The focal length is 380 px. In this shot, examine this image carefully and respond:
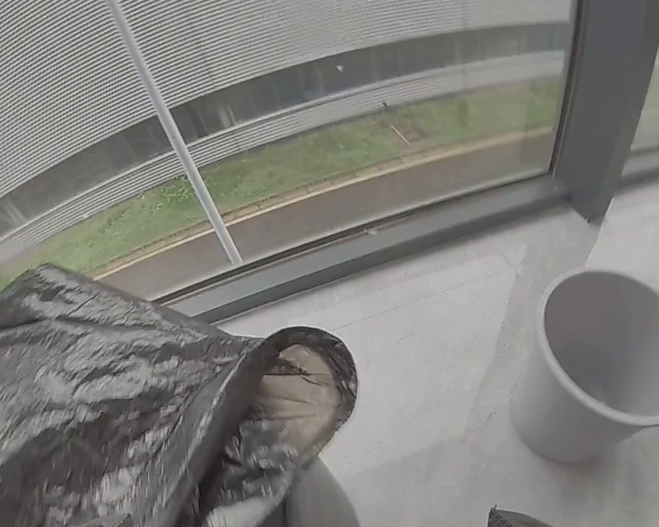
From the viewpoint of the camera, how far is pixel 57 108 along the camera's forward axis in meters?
0.499

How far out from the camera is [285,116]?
0.647 m

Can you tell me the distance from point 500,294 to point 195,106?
665 mm

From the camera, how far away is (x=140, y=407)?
154 mm

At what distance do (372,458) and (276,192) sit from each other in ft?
1.699

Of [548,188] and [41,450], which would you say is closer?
[41,450]

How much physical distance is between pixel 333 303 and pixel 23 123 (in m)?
0.661

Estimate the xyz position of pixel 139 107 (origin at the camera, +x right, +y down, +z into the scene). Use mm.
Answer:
(-298, -260, 552)

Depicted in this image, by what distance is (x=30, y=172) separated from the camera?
0.539 meters

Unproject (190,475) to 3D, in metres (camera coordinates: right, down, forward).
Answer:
(-0.057, 0.086, 0.132)

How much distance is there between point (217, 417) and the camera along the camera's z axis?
15.1 centimetres

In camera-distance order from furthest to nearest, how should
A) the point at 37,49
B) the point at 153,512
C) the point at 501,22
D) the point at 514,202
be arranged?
1. the point at 514,202
2. the point at 501,22
3. the point at 37,49
4. the point at 153,512

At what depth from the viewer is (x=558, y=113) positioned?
795 mm

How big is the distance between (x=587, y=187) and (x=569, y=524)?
28.19 inches

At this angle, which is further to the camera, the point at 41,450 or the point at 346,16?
the point at 346,16

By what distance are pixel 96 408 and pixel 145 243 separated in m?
0.630

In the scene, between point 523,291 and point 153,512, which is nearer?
point 153,512

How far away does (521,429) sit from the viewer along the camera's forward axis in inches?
20.52

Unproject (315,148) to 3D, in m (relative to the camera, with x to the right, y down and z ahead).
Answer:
(-0.025, -0.215, 0.703)

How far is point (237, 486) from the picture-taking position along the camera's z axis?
14.0 centimetres

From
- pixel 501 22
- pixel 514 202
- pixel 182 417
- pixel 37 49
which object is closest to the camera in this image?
pixel 182 417

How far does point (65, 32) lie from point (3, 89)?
0.437 feet

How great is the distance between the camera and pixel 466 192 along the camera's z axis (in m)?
0.880
